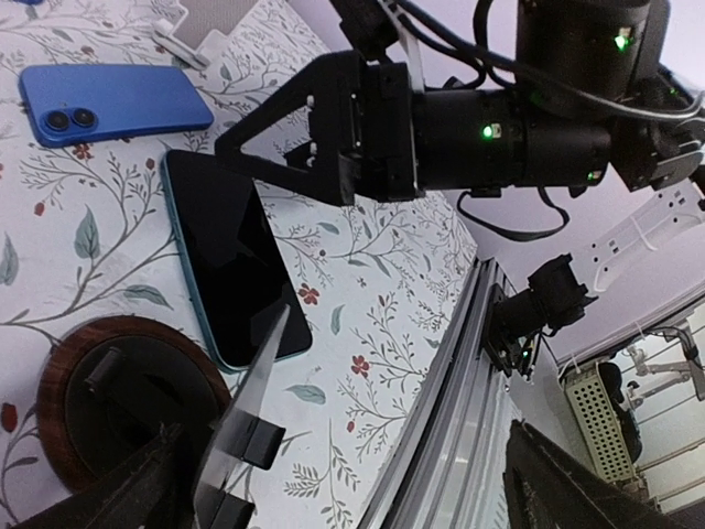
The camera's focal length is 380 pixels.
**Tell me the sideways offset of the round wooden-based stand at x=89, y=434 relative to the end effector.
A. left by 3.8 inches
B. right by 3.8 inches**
A

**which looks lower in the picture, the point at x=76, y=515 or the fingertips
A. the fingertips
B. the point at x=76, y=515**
B

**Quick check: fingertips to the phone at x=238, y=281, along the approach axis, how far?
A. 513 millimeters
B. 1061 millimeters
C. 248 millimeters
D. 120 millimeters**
D

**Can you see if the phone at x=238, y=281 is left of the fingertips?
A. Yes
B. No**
A

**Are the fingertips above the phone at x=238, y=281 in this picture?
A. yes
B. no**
B

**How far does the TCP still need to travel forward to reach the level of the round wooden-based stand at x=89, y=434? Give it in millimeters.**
5 millimeters

